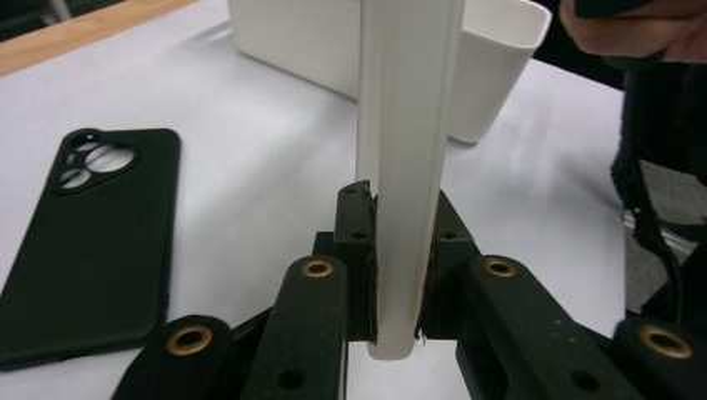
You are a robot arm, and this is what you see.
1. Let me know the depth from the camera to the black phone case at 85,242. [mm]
201 mm.
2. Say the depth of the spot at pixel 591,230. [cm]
27.4 cm.
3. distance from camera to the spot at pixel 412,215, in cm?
7.1 cm.
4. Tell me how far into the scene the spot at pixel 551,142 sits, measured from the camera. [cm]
34.3 cm.
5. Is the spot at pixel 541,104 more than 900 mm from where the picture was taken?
Nope.
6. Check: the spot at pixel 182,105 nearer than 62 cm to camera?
Yep.
